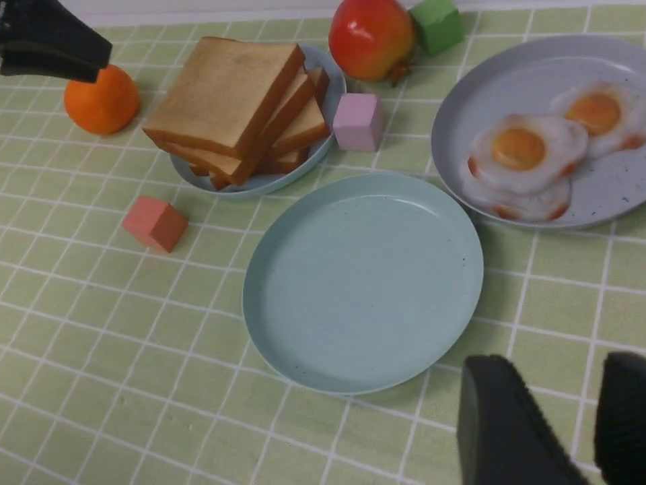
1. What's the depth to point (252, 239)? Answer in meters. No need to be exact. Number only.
0.54
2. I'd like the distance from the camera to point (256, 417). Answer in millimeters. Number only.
451
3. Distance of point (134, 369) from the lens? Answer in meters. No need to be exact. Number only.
0.51
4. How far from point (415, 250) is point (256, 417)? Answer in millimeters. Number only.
176
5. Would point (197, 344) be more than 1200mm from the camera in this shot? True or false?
False.
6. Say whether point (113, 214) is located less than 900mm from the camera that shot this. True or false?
True.
